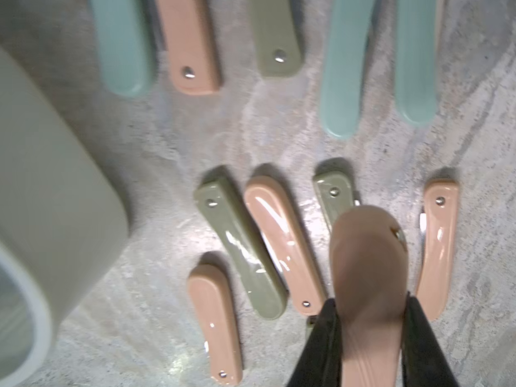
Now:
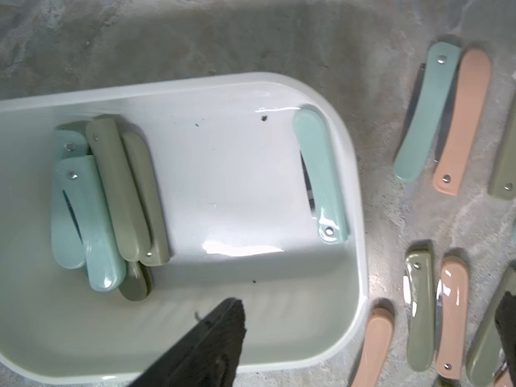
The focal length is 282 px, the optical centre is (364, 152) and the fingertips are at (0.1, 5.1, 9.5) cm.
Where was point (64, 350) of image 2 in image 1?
out of view
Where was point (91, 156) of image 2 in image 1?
out of view
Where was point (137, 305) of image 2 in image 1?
out of view
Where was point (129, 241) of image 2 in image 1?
out of view
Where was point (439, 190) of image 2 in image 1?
[189, 93]
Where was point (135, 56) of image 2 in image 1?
out of view
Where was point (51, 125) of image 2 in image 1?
out of view
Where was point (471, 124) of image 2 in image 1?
out of view
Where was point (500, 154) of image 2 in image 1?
[252, 10]
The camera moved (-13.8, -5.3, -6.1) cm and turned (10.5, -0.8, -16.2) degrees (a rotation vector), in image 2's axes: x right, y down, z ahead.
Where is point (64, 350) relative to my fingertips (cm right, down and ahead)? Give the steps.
In image 1: out of view, so can't triangulate
Depth ≈ 18.3 cm
Right of the camera ≈ -19.6 cm
Down from the camera ≈ 12.0 cm
From the fingertips = (right, down, depth) - fingertips = (-19.6, 12.0, 18.3) - (0.1, 5.1, 9.5) = (-19.7, 6.9, 8.8) cm
Between the fingers? no
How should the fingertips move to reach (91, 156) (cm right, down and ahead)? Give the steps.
In image 1: out of view, so can't triangulate
Depth ≈ 20.6 cm
Right of the camera ≈ -20.1 cm
Down from the camera ≈ 0.3 cm
From the fingertips = (right, down, depth) - fingertips = (-20.1, 0.3, 20.6) - (0.1, 5.1, 9.5) = (-20.2, -4.8, 11.1) cm
Between the fingers? no
